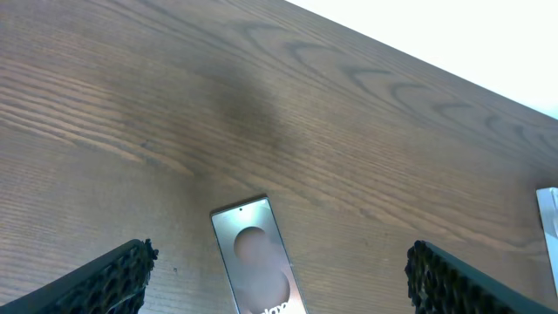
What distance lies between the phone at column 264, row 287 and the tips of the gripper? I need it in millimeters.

272

